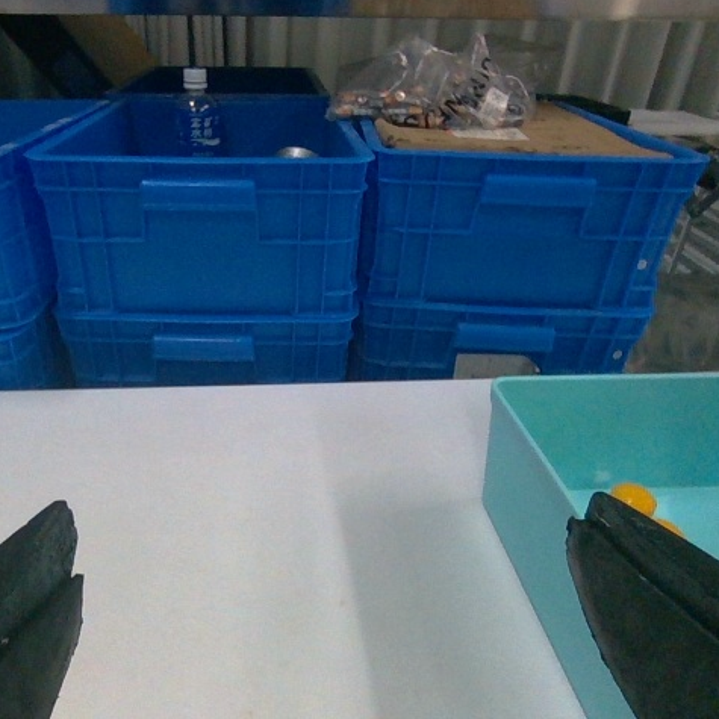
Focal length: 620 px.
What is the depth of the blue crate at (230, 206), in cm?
56.7
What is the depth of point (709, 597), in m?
0.076
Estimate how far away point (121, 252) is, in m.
0.580
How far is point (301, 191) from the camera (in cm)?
55.0
